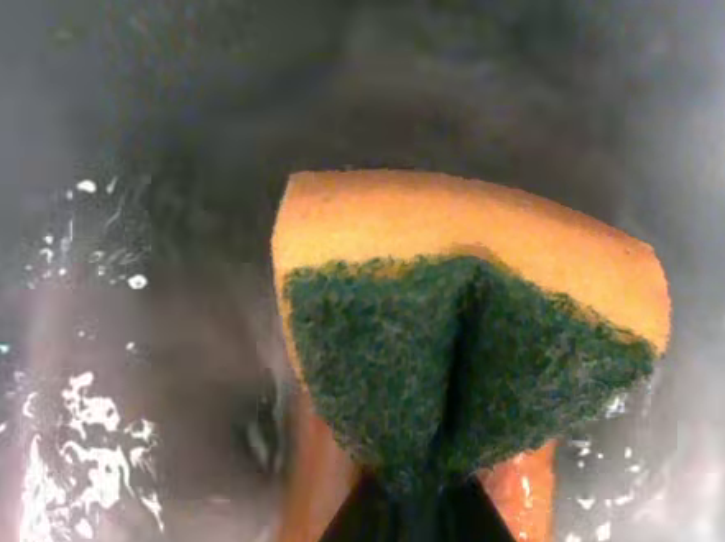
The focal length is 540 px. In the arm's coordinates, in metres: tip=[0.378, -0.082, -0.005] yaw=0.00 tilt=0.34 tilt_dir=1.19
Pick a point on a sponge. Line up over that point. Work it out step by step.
Sponge: at (462, 355)
Where the gripper would land: (412, 485)
Offset right in the picture ≈ 0.005 m
Offset up in the picture ≈ 0.028 m
Picture right, in the arm's axes = (cos(yaw), sin(yaw)) = (cos(0.00), sin(0.00)) = (1.000, 0.000)
Picture up, in the arm's axes = (-sin(yaw), cos(yaw)) = (0.000, 1.000)
Move = offset right * picture right + offset up * picture up = 0.005 * (1.000, 0.000) + 0.028 * (0.000, 1.000) = (0.005, 0.028) m
Goal = tip + move = (0.378, -0.082) + (0.005, 0.028) = (0.383, -0.054) m
Distance to move = sqrt(0.005^2 + 0.028^2) = 0.028 m
Lined up before the move (within 0.02 m)? 0.028 >= 0.02, so no
